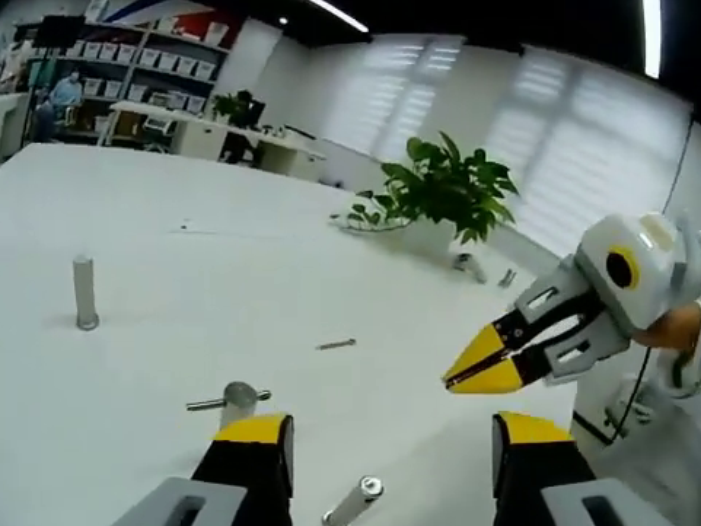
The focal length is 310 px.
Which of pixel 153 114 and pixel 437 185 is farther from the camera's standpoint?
pixel 153 114

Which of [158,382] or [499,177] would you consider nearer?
[158,382]

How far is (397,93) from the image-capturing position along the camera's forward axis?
10.444 ft

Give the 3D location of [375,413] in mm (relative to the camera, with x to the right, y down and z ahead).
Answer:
(20, 138, 261)

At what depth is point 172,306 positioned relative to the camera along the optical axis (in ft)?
0.917

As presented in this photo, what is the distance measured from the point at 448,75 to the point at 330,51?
2.490 meters

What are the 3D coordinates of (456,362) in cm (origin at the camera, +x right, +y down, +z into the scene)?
(7.0, 6.6, 18.8)

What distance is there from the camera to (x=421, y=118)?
2.925 meters

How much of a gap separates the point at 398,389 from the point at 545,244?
7.500ft

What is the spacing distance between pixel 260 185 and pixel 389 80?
125.88 inches

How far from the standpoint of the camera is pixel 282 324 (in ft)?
1.100

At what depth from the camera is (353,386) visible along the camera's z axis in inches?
11.23

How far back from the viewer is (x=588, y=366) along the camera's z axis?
145 millimetres

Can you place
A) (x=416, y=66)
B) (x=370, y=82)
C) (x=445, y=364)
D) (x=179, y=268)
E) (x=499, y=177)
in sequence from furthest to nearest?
1. (x=370, y=82)
2. (x=416, y=66)
3. (x=499, y=177)
4. (x=445, y=364)
5. (x=179, y=268)

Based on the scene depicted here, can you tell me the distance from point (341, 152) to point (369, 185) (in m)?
0.717

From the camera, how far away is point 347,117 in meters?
3.711

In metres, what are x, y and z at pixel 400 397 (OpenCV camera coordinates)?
(0.049, 0.138, 0.295)

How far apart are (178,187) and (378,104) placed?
334.3 cm

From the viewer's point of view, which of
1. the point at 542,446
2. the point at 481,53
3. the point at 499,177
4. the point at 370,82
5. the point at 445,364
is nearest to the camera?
the point at 542,446

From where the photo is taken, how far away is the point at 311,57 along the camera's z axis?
178.34 inches

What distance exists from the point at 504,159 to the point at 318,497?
272.5cm

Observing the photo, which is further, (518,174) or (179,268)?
(518,174)

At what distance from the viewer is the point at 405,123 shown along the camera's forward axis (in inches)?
120.91
